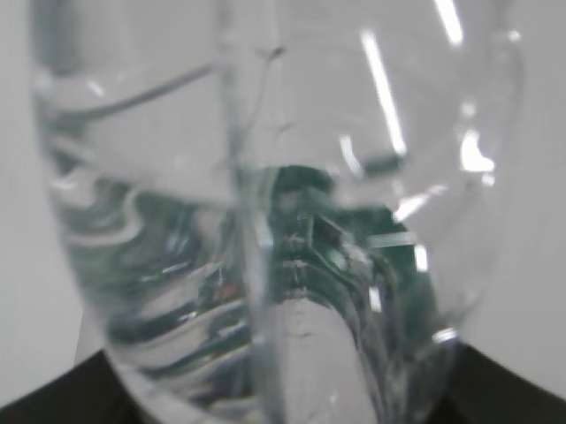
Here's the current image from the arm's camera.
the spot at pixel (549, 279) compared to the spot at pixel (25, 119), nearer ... The spot at pixel (549, 279)
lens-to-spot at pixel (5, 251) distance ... 37.0 cm
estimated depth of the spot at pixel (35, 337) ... 40.3 cm
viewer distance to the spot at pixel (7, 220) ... 37.3 cm
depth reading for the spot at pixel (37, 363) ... 40.3 cm
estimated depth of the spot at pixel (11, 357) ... 36.8 cm
